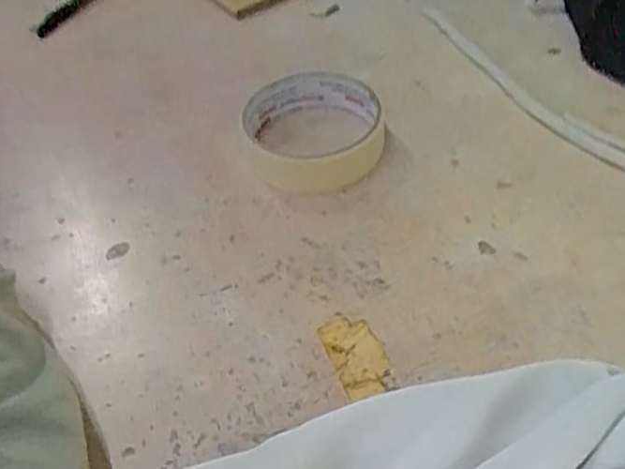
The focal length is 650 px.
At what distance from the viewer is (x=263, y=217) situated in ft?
1.120

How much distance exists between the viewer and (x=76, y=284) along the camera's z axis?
13.02 inches

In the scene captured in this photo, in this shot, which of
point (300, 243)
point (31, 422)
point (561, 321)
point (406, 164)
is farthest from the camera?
point (406, 164)

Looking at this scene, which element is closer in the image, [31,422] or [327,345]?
[31,422]

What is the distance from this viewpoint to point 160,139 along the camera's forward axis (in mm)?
419

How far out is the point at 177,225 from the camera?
0.352 meters

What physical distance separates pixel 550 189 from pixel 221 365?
19.3cm

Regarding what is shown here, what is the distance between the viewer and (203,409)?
280 mm

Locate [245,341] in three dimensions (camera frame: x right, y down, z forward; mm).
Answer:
(-31, 50, 299)

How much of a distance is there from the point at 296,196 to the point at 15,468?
0.187 metres

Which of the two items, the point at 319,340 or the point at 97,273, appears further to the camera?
the point at 97,273

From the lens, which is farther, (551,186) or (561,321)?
(551,186)

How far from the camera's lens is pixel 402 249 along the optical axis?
32.7cm

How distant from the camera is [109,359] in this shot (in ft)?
0.985

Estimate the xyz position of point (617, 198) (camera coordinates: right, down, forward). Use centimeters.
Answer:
(15.9, -1.9, 33.9)

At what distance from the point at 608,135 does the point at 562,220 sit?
73 mm

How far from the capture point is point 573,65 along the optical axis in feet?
1.336

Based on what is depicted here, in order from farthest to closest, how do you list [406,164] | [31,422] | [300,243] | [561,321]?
[406,164] → [300,243] → [561,321] → [31,422]

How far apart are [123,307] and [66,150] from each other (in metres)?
0.191

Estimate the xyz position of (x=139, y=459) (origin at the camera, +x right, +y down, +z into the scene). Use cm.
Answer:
(-7.2, 9.3, 26.9)

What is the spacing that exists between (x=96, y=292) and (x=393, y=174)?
168 millimetres

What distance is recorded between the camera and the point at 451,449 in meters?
0.229

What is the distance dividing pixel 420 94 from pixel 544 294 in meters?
0.152
